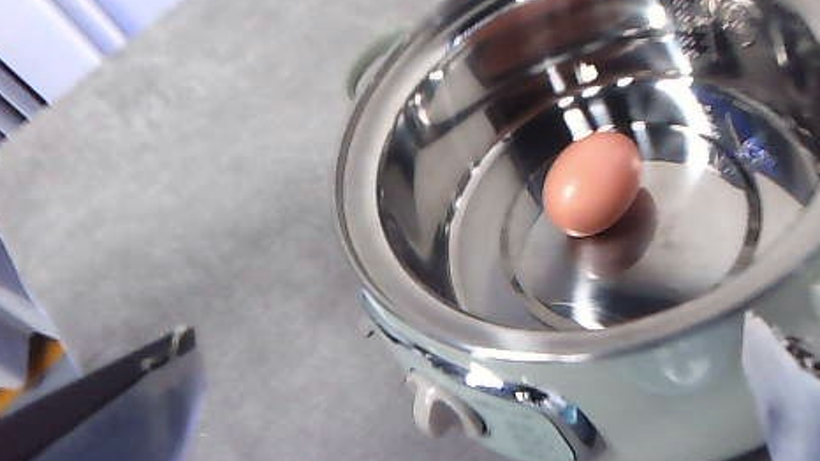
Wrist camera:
<question>What is the projected distance from the fingertips to the egg at (592, 182) along the approach direction (centimetres)?</question>
<answer>23.7 cm</answer>
<question>Would you need to slide right to line up with the egg at (592, 182)? True or false?</question>
<answer>True</answer>
